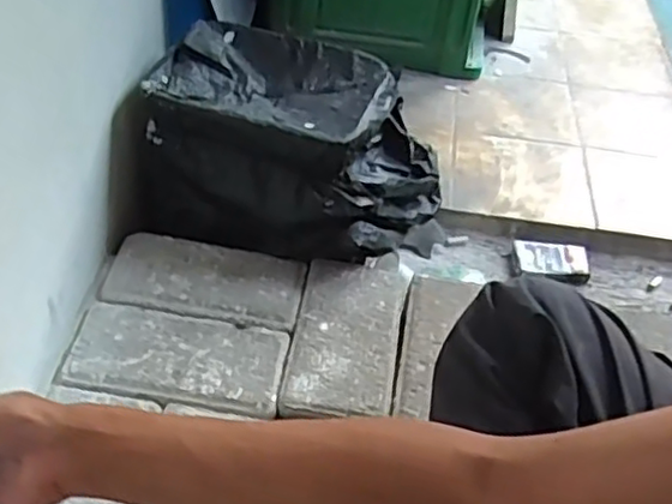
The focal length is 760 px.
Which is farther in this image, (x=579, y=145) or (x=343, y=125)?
(x=579, y=145)

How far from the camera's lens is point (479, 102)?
1.317 m

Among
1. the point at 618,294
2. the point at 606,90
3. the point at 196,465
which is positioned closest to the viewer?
the point at 196,465

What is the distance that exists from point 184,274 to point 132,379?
14.6cm

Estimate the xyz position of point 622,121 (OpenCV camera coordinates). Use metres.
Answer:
(0.475, -0.217, 1.293)

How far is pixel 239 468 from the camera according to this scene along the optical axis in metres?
0.411

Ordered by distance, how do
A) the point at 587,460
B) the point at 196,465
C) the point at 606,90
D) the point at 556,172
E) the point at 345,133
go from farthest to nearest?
the point at 606,90 > the point at 556,172 > the point at 345,133 > the point at 196,465 > the point at 587,460

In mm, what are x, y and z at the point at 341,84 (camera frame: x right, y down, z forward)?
(5, -189, 856)

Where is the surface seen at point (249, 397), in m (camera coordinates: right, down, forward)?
(-0.083, 0.139, 0.716)

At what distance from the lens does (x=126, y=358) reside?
0.729 meters

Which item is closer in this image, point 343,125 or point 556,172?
point 343,125

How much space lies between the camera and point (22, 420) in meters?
0.455

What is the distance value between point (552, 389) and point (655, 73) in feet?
3.630

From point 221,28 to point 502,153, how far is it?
51.0 cm

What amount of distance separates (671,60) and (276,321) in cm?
109.7

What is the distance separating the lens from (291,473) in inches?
15.67

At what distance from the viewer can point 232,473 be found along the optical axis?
41.2 cm

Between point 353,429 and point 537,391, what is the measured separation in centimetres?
18.8

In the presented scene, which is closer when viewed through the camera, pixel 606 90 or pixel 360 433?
pixel 360 433

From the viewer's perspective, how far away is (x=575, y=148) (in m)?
1.226

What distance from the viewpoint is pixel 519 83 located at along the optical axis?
1371mm

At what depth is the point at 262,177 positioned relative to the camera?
0.794 meters

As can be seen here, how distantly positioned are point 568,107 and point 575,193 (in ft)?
0.780
